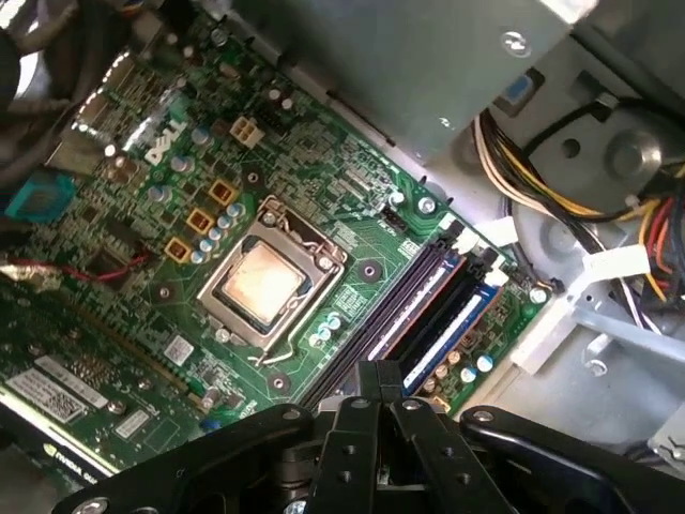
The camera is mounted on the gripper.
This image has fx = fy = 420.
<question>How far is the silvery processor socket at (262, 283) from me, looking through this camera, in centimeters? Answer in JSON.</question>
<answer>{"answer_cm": 21.1}</answer>
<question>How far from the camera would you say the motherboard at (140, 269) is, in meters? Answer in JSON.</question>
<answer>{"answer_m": 0.217}</answer>
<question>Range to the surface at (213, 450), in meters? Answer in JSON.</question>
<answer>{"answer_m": 0.094}</answer>
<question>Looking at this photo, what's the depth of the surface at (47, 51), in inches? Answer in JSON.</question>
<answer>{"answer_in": 5.4}</answer>
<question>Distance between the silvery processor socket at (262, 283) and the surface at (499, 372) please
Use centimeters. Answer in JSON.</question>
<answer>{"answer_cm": 13.4}</answer>
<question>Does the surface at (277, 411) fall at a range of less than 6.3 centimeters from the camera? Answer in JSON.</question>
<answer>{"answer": false}</answer>
